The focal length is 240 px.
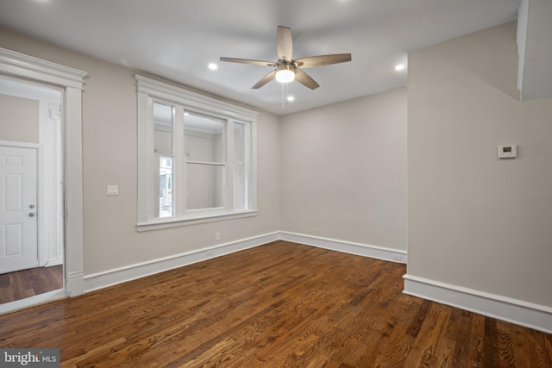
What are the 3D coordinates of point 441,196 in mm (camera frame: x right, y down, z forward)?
(1792, 131, 2656)

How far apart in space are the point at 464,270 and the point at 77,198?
4.30 metres

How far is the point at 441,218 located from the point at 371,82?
221 centimetres

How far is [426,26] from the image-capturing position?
241 centimetres

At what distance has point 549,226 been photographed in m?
2.14

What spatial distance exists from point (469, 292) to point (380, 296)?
84 centimetres

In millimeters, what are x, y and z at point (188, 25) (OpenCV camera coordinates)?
(-860, -1559, 2406)

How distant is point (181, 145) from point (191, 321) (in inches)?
101

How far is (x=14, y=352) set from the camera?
187cm

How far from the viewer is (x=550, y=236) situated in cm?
214

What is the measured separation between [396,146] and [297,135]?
79.1 inches

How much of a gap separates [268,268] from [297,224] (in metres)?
1.76

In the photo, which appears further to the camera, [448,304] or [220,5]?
[448,304]

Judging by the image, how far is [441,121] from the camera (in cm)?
266

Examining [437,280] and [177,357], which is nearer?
[177,357]

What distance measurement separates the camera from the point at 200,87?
3969 mm

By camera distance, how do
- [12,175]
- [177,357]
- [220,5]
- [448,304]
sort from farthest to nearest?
[12,175] → [448,304] → [220,5] → [177,357]

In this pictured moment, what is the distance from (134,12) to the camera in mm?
2219

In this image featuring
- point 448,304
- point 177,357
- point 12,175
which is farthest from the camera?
point 12,175

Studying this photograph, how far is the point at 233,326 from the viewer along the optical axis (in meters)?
2.22

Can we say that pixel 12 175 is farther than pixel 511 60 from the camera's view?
Yes

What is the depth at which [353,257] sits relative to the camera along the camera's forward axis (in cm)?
426

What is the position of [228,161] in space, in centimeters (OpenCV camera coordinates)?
(-91, -42, 463)
